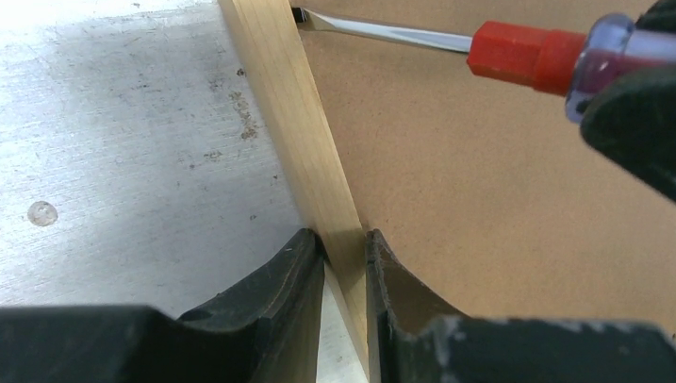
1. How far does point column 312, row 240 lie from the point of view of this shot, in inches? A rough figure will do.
Close to 5 inches.
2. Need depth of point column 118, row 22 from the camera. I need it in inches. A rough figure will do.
4 inches from the camera.
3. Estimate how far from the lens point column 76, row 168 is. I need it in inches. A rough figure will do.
That's 5 inches.
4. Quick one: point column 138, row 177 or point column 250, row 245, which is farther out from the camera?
Point column 250, row 245, I'd say.
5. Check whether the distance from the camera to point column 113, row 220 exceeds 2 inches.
yes
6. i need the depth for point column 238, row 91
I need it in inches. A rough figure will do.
I'd estimate 5 inches.
